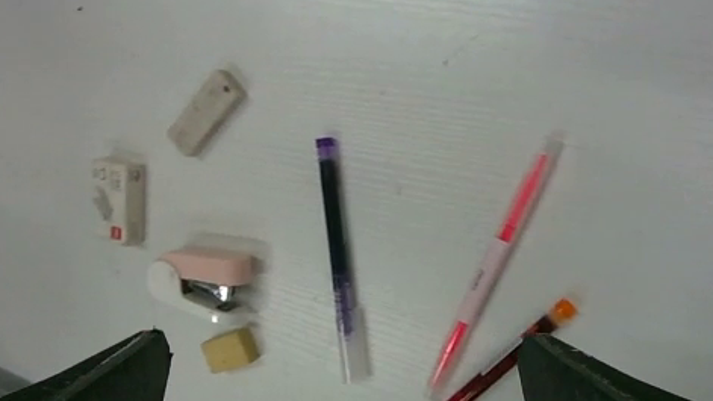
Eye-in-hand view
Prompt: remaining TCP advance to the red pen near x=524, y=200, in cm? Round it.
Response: 13

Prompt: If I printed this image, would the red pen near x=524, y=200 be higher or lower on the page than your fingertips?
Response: higher

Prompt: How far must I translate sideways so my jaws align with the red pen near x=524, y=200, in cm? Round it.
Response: 9 to the right

